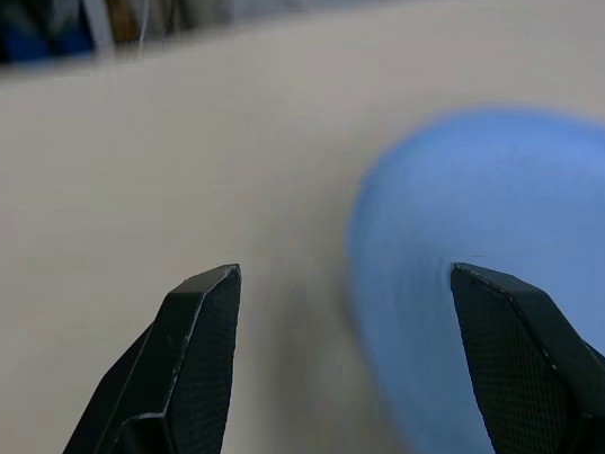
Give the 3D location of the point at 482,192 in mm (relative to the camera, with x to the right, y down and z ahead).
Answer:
(83, -16, 205)

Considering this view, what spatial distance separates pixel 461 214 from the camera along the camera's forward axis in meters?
0.19

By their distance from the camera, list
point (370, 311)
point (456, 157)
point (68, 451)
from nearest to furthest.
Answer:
1. point (68, 451)
2. point (370, 311)
3. point (456, 157)

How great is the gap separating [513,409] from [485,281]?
0.97 inches

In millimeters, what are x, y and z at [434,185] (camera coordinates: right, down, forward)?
(59, -19, 201)

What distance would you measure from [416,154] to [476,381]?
5.16 inches

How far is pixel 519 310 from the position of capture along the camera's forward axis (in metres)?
0.07

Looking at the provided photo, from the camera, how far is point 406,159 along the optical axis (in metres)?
0.20

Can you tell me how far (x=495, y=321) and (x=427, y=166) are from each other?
0.13 meters

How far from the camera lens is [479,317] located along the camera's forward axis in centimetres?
8.8

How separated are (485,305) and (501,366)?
0.043 ft

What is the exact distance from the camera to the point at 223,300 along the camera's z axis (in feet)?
0.29

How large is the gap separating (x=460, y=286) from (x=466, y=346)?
13 millimetres

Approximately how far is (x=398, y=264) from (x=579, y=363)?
10.6cm

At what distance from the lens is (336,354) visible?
0.475 feet

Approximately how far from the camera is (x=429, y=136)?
208mm

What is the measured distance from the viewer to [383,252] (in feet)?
0.56

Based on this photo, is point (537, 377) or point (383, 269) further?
point (383, 269)

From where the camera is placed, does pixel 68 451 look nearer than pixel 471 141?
Yes

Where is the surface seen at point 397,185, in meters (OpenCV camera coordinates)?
(0.041, -0.018, 0.192)

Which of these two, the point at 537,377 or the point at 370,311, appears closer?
the point at 537,377

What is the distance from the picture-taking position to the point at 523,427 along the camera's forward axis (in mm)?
69

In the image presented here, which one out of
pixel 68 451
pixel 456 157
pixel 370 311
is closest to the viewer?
pixel 68 451
